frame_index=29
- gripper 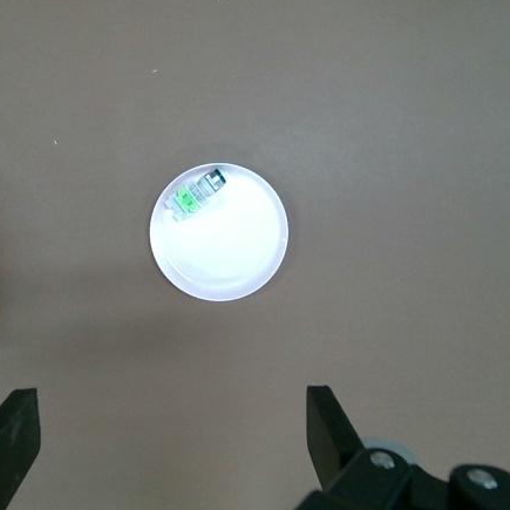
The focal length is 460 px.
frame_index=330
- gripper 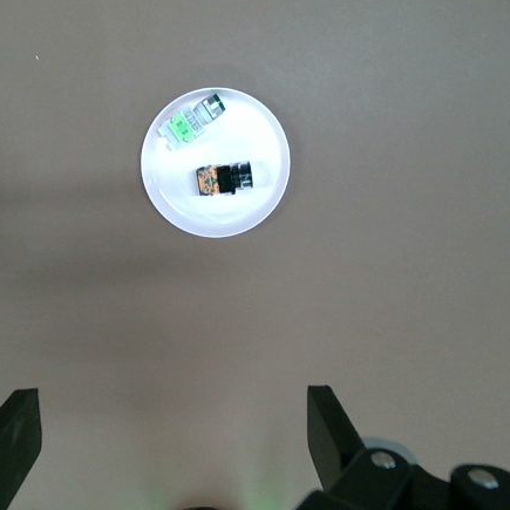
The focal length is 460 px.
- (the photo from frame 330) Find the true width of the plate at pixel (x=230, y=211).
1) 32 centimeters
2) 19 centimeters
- 2) 19 centimeters
